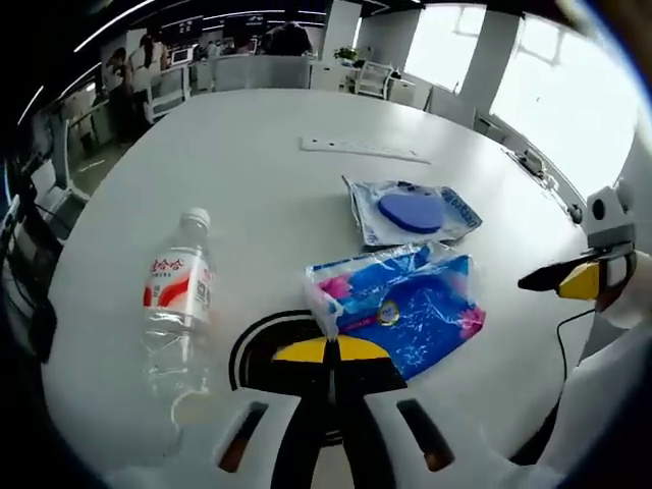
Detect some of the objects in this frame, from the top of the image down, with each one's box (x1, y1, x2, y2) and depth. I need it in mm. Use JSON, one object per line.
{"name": "white chair", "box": [355, 61, 393, 100], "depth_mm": 2401}
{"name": "white chair", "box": [428, 87, 476, 129], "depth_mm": 1068}
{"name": "white power strip", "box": [301, 138, 430, 164], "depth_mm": 377}
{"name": "wet wipes pack", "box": [342, 177, 482, 247], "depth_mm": 272}
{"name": "clear plastic bottle", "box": [142, 208, 214, 403], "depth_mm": 114}

